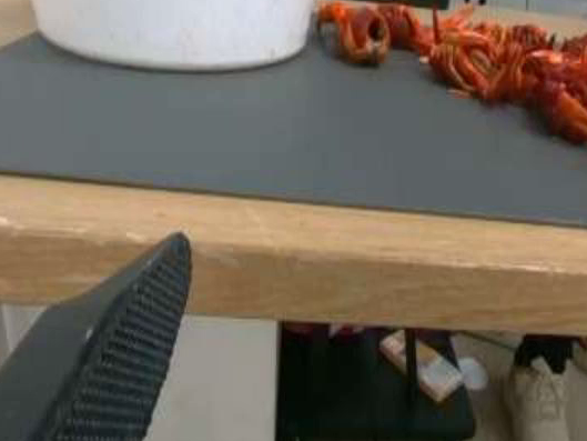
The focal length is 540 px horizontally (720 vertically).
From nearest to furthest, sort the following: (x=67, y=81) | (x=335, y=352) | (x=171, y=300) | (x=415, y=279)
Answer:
(x=171, y=300)
(x=415, y=279)
(x=67, y=81)
(x=335, y=352)

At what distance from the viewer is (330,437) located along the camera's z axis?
117.6 cm

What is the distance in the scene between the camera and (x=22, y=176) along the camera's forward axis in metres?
0.219

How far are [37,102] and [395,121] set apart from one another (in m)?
0.184

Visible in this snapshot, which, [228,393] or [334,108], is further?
[228,393]

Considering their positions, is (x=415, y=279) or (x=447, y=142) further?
(x=447, y=142)

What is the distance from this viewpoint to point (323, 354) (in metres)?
1.327

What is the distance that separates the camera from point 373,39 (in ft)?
1.296

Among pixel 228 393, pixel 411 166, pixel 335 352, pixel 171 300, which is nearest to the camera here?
pixel 171 300

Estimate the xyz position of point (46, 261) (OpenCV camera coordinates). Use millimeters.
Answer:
(-81, 10, 191)

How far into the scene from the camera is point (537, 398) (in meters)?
1.187

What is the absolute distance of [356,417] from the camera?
118.6 cm

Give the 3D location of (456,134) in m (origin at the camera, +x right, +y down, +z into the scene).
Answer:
(0.092, -0.036, 0.288)

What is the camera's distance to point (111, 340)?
0.091 meters

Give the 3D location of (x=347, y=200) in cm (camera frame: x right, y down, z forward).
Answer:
(2.3, -0.6, 21.8)

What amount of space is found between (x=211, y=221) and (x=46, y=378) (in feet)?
0.389

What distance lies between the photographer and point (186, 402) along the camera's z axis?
109.2cm

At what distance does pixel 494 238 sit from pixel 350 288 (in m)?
0.060

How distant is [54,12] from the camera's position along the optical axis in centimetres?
34.7

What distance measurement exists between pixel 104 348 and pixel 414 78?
32.4 centimetres

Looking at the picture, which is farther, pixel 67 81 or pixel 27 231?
pixel 67 81

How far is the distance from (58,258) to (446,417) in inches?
44.93

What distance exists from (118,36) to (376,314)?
0.223m
